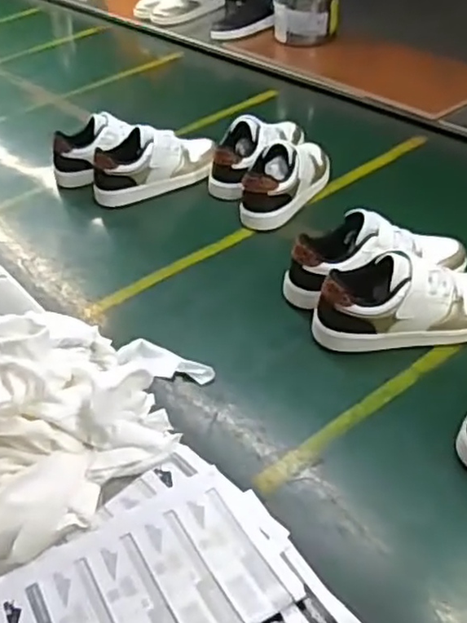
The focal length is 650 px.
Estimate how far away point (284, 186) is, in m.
0.965
